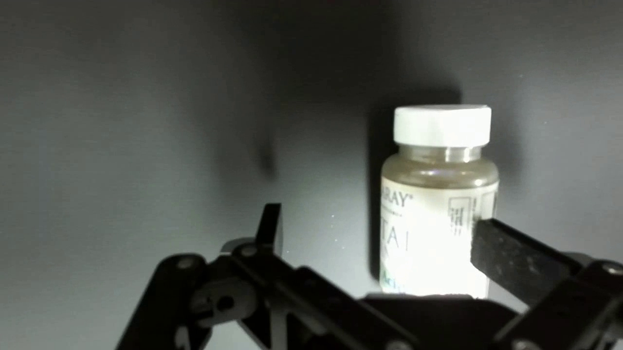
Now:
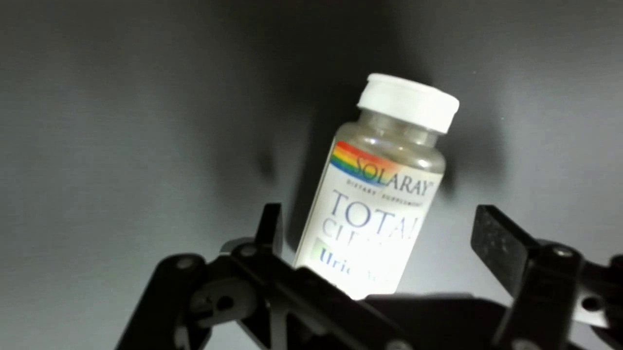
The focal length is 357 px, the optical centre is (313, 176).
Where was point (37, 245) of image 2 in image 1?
[76, 235]
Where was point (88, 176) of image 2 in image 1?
[131, 167]
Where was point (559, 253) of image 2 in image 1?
on the gripper
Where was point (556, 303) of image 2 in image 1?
on the gripper
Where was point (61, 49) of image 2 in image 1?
[111, 39]
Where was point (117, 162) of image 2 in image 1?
[161, 154]
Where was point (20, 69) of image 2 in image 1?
[68, 58]
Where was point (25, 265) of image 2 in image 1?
[62, 254]
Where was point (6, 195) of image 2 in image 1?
[47, 184]
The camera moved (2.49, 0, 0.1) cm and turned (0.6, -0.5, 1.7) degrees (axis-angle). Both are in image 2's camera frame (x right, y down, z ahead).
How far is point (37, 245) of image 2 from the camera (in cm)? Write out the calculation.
Match in image 1: (76, 235)
Lens distortion: small
With the camera's turn undone = (76, 235) rotated by (-0.6, 0.5, -1.7) degrees = (82, 245)
Parallax in x = 82 - 37 = 45 px
Pixels from centre = 82 - 313 = -231 px
Depth = (focal length × move right - pixels from centre × move ahead) / parallax = (357 × 2.49 - (-231) × 0.1) / 45 = (888.93 - (-23.1)) / 45 = 912.03 / 45 = 20.3 cm
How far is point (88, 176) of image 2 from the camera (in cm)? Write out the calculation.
Match in image 1: (131, 167)
Lens distortion: small
With the camera's turn undone = (131, 167) rotated by (-0.6, 0.5, -1.7) degrees = (135, 176)
Parallax in x = 135 - 88 = 47 px
Pixels from centre = 135 - 313 = -178 px
Depth = (focal length × move right - pixels from centre × move ahead) / parallax = (357 × 2.49 - (-178) × 0.1) / 47 = (888.93 - (-17.8)) / 47 = 906.73 / 47 = 19.3 cm
